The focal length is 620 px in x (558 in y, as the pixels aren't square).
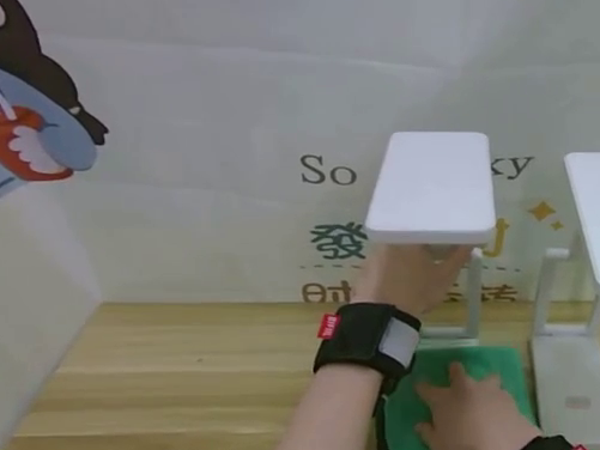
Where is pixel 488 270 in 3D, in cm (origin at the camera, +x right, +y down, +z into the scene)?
(20.2, 5.5, 65.3)

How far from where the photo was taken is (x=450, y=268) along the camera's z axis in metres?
0.50

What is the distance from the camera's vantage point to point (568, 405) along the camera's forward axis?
1.757 ft

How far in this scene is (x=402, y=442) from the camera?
1.725 feet

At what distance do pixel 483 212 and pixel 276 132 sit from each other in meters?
0.27

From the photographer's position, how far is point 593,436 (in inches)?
19.64

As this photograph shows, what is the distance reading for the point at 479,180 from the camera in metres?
0.37

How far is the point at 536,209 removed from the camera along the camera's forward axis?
1.896 ft

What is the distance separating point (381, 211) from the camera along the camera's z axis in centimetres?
35.2

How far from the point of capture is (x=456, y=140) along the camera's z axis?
0.42 m

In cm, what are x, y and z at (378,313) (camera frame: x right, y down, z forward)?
(5.1, 6.6, 41.1)

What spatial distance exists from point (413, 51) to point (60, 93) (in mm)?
307

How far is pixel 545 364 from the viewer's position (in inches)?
22.82

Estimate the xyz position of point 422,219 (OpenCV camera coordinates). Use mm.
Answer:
(66, -3, 339)
